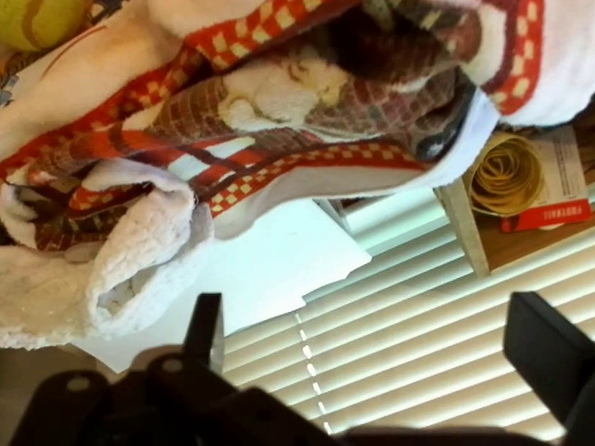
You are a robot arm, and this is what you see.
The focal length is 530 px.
Operator: From the camera, how far is point (262, 432)?
Robot: around 0.085 meters
Operator: Please tell me the depth of point (590, 132) as seen from the camera.
Robot: around 0.451 meters
Operator: What depth would a depth sensor at the camera report for point (232, 358)?
Robot: around 0.540 meters
Operator: depth of point (350, 377)
Robot: around 0.487 meters
Operator: Of the two, point (545, 369) and point (210, 402), which is closest to the camera?
Robot: point (210, 402)
